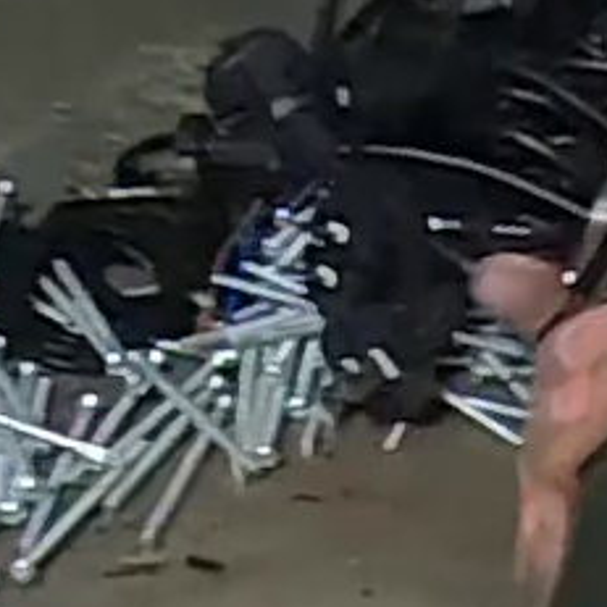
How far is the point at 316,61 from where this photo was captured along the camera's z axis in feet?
1.66

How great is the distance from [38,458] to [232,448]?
5.1 cm

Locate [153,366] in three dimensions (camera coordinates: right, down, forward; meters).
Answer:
(-0.042, 0.018, 0.433)

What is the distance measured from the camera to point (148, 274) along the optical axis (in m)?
0.49

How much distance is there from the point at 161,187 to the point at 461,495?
0.17 metres

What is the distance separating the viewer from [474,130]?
0.50m

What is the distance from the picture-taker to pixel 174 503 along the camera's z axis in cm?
39.1

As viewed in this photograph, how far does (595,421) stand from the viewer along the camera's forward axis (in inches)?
10.72

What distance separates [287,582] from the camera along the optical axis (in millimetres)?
368

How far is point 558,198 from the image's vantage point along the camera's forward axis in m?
0.49

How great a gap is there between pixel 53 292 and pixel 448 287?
118mm

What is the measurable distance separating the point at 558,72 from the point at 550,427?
0.952 ft

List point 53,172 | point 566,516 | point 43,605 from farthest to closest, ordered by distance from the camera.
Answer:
point 53,172
point 43,605
point 566,516

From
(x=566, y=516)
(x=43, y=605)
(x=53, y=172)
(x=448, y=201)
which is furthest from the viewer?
(x=53, y=172)

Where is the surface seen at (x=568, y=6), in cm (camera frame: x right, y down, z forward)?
(9.5, -10.6, 55.7)

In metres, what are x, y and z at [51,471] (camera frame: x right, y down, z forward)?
(-0.065, 0.043, 0.396)

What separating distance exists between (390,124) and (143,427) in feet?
0.47

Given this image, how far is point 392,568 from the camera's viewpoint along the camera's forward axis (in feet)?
1.23

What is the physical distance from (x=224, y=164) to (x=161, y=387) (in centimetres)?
10.0

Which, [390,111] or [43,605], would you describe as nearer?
[43,605]

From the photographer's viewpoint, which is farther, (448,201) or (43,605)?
(448,201)

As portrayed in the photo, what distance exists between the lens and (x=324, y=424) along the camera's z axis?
41.8 centimetres
